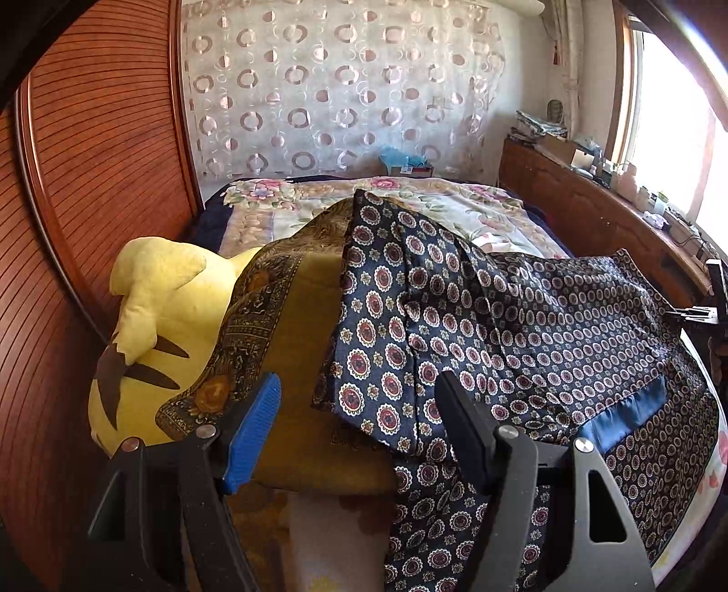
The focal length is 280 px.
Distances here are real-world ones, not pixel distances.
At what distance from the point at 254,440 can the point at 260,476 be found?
0.209ft

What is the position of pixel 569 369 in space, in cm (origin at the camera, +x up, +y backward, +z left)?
(-6.0, -21.1, -20.4)

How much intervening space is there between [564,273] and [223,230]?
85.1 centimetres

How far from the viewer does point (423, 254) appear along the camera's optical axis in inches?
7.51

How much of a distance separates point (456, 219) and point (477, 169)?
4.072ft

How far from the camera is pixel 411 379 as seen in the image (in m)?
0.15

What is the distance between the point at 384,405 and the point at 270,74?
6.247ft

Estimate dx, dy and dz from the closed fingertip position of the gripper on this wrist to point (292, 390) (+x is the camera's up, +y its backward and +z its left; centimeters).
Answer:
(-1.4, -2.6, 3.8)

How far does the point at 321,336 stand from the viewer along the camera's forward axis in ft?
0.59

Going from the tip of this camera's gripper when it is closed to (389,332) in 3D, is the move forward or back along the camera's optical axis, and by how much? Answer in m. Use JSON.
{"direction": "forward", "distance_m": 0.030}

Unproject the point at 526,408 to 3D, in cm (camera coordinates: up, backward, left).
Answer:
(-8.0, -18.3, -13.3)

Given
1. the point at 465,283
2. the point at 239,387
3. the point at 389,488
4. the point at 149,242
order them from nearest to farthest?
the point at 389,488 < the point at 239,387 < the point at 465,283 < the point at 149,242

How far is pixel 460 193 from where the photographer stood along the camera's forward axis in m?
1.16

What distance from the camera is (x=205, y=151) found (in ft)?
4.82

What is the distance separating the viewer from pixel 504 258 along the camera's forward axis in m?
0.27

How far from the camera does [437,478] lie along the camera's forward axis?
0.430 feet

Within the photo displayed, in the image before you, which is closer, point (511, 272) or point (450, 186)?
point (511, 272)

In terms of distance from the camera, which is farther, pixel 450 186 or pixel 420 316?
pixel 450 186

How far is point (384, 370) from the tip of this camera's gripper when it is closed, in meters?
0.02

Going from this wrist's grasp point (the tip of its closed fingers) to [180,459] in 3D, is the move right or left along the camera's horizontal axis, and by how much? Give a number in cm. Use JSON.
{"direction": "left", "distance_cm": 4.7}

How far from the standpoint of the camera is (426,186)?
1.20 meters

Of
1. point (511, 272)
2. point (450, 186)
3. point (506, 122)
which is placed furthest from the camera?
point (506, 122)

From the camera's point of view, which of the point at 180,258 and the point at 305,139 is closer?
the point at 180,258

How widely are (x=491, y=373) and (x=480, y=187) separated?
135.1 centimetres

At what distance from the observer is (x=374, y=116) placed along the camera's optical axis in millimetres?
1523

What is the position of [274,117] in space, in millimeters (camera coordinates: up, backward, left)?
(1187, -1426, 526)

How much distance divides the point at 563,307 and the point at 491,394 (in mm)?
174
